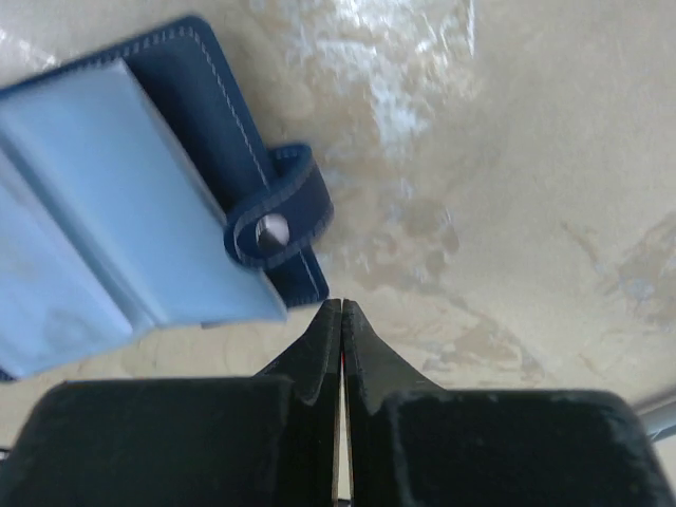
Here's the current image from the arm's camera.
Which of the surface at 385,51 and the surface at 74,136 is at the greater distance from the camera? Answer in a sentence. The surface at 385,51 is the farther one.
Which of the surface at 436,101 and the surface at 40,93 is at the greater distance from the camera? Answer in a sentence. The surface at 436,101 is the farther one.
Which of the surface at 51,169 and the surface at 352,257 is at the greater distance from the camera? Answer in a sentence. The surface at 352,257 is the farther one.
i need the depth for the surface at 505,305
Answer in a sentence. It's 20.8 cm away.
Next, the distance between the surface at 352,257 and the surface at 505,305. Tell me briefly. Looks like 8.6 cm.
Estimate, in the real 3D scene, the distance from the surface at 74,136 to the surface at 40,93. Answer in a sentence. I'd say 1.3 cm.
